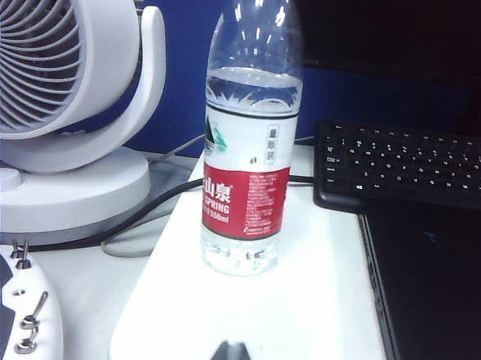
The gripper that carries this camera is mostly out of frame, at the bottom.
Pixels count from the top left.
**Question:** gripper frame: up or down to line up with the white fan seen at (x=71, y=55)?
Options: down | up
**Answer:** up

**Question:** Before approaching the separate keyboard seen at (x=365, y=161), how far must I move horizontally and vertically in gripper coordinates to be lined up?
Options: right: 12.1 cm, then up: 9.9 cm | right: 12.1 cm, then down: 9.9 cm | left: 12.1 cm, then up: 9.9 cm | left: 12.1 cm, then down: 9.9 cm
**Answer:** right: 12.1 cm, then down: 9.9 cm

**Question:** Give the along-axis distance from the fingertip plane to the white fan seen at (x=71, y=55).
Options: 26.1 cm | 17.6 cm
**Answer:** 26.1 cm

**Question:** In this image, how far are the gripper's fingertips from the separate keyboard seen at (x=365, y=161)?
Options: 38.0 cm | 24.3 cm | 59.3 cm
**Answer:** 38.0 cm

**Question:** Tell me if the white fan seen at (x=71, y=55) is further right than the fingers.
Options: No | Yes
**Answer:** No

